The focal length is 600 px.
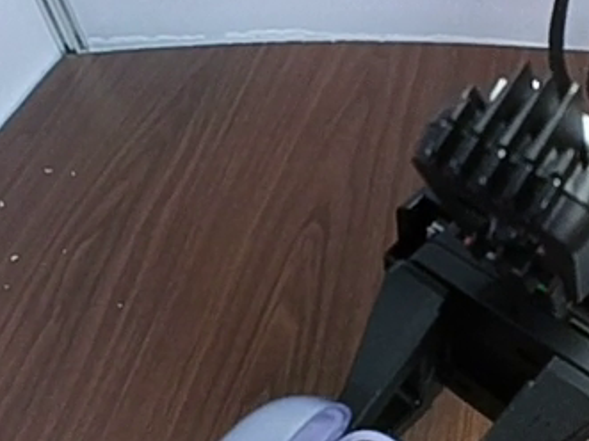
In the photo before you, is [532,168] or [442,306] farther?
[442,306]

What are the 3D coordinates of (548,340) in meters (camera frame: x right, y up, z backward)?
(0.069, -0.032, -0.151)

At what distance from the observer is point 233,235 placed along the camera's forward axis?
459mm

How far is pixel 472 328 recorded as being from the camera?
167 mm

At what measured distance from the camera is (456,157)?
0.10 metres

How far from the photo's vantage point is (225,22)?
714mm

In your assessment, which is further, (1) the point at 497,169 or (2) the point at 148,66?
(2) the point at 148,66

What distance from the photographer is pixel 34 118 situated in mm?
655

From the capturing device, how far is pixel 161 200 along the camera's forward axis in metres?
0.51

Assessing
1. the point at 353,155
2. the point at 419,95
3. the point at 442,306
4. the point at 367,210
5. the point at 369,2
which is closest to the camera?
the point at 442,306

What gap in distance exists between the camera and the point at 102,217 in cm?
50.6

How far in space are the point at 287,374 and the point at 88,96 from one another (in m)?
0.44

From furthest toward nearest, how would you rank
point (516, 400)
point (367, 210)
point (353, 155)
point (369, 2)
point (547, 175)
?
point (369, 2)
point (353, 155)
point (367, 210)
point (516, 400)
point (547, 175)

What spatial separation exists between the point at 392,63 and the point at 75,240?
344 millimetres

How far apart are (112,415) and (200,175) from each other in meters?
0.23

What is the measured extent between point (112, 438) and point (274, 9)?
515mm

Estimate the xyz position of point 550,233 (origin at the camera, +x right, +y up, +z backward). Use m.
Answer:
(0.043, -0.002, -0.094)

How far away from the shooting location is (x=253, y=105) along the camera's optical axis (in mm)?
572

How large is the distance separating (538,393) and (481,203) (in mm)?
67

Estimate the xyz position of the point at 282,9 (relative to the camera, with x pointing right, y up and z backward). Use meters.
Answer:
(-0.015, 0.249, -0.678)

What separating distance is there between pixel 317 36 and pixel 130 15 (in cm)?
27.4

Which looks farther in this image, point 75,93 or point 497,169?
point 75,93

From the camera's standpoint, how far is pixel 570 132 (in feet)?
0.31
